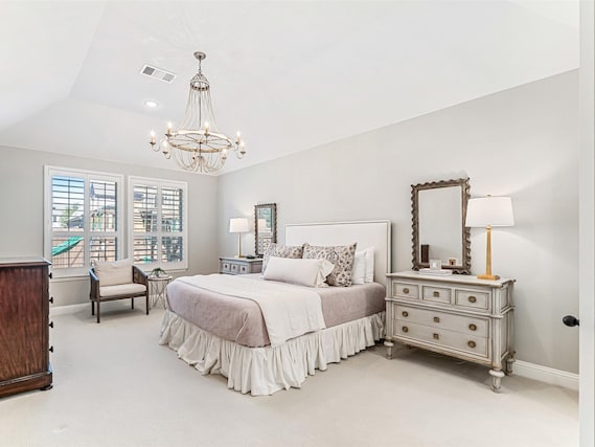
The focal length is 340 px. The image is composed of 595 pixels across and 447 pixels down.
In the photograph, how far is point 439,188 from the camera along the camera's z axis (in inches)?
143

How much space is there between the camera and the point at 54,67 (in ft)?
9.86

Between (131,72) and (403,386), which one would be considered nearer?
(403,386)

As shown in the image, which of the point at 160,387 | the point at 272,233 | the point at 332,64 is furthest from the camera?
the point at 272,233

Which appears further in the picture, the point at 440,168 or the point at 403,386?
the point at 440,168

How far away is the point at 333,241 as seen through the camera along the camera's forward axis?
462cm

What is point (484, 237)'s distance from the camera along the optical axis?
332 centimetres

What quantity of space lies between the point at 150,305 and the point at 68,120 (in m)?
3.21

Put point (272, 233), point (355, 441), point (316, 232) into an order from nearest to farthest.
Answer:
point (355, 441) < point (316, 232) < point (272, 233)

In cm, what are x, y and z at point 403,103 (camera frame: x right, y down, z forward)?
(115, -132, 374)

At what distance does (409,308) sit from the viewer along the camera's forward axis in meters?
3.31

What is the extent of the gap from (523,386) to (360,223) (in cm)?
227

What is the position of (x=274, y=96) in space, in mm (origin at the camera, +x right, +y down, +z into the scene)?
(-300, -1618, 4292)

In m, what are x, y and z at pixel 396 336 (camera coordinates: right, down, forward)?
(0.98, 1.12, 3.39)

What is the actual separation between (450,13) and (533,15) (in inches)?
22.6

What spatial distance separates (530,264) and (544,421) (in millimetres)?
1268

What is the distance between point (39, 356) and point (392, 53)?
402 cm

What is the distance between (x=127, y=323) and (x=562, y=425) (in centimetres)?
473

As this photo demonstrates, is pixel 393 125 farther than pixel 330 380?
Yes

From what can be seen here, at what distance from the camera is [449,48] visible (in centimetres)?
298

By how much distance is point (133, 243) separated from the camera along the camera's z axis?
19.5 ft

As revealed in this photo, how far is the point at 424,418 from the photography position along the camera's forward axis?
7.62 ft

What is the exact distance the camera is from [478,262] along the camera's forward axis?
3.35 metres
